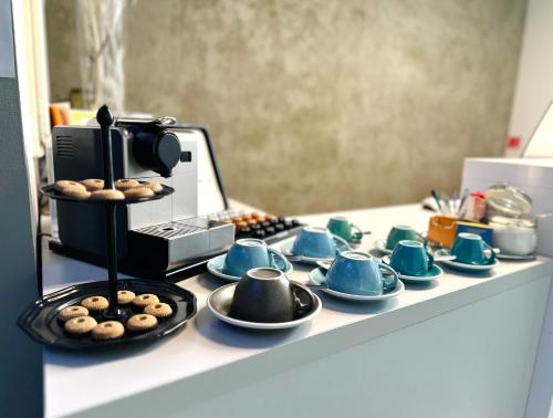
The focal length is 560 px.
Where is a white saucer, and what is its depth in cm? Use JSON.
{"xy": [226, 299], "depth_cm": 78.9}
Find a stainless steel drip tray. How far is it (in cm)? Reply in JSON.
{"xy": [178, 241], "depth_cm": 87.7}
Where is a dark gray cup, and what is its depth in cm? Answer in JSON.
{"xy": [267, 298], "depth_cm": 72.6}
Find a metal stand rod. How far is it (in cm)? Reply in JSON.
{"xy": [110, 213], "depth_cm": 69.1}
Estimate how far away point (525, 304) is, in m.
1.071
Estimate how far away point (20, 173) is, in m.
0.811
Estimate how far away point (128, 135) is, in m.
0.852
